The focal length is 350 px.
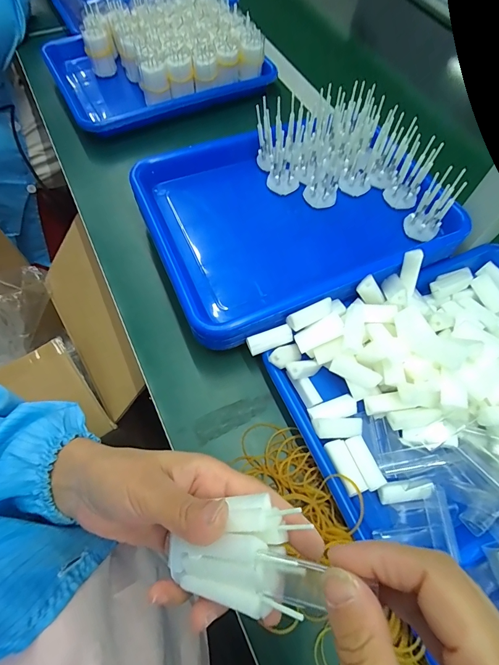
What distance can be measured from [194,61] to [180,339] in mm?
430

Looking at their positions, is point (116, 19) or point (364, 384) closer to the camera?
point (364, 384)

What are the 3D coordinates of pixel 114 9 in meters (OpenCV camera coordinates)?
(-0.221, -0.529, 0.568)

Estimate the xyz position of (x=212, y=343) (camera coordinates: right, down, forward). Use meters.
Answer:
(-0.036, 0.011, 0.339)

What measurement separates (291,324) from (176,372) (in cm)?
13.2

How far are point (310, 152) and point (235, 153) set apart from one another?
0.309 ft

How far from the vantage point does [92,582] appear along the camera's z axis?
245mm

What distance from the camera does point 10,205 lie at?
88.4 cm

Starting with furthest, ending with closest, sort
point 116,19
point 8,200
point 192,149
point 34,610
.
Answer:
point 8,200 → point 116,19 → point 192,149 → point 34,610

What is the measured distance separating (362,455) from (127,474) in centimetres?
20.5

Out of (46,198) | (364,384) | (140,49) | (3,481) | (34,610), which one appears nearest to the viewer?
(34,610)

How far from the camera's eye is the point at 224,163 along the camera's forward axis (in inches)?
17.49

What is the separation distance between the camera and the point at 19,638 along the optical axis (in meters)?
0.19

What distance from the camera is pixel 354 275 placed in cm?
34.8

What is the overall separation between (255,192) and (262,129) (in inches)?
2.87

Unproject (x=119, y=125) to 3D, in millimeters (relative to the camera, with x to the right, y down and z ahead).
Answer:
(-191, -304, 508)

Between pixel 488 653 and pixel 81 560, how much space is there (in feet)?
0.80

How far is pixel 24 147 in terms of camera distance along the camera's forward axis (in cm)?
79.8

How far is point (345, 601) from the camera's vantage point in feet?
0.43

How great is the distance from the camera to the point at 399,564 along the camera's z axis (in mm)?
132

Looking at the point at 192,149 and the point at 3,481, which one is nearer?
the point at 3,481

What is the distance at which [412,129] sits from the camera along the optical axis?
1.286 feet
